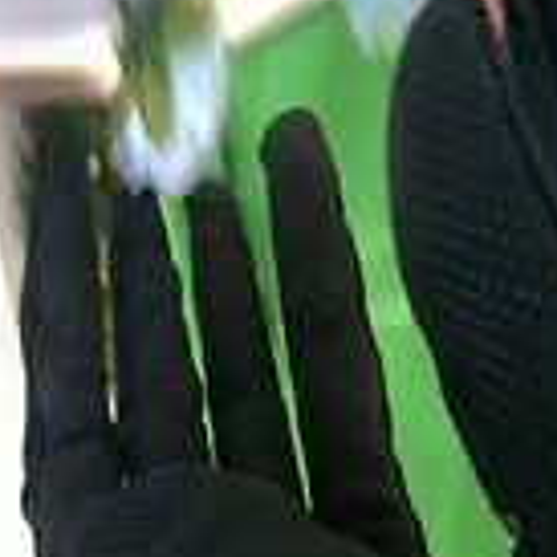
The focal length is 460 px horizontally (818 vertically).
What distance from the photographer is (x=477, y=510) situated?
4.285 ft

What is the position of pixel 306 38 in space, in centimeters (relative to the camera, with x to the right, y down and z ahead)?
(7.2, -35.9, 123.1)

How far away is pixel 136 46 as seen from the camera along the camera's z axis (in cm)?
13.8

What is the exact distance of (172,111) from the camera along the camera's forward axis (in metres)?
0.139

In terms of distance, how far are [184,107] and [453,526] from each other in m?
1.348

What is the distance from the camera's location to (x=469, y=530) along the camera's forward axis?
131.8 centimetres

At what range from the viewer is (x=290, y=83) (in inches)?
49.26

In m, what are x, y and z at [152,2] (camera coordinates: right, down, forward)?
(-0.040, -0.049, 0.140)

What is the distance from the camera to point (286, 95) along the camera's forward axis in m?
1.258

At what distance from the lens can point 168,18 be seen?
0.457 feet

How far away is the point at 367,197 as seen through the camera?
1.251 m

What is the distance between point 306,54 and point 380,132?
0.730 feet

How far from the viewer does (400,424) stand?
51.65 inches

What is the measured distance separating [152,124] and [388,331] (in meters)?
1.195

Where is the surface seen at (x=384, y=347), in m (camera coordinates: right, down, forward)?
(0.280, 0.104, 1.291)
